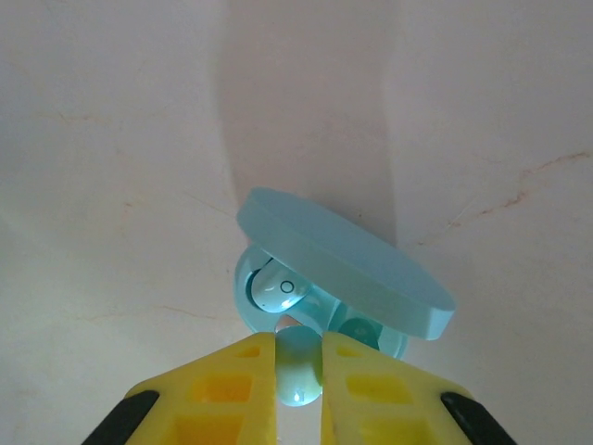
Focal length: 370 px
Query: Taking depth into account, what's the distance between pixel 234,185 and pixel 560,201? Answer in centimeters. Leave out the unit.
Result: 10.7
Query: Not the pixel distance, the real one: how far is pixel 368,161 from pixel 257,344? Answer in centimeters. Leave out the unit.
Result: 7.1
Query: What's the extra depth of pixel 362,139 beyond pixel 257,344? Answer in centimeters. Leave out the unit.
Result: 4.0
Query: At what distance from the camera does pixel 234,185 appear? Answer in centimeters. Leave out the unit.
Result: 13.8
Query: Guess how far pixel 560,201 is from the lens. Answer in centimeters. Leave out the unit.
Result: 10.9
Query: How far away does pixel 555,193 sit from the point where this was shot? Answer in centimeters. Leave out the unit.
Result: 10.9
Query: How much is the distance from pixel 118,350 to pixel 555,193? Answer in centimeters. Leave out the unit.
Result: 17.7
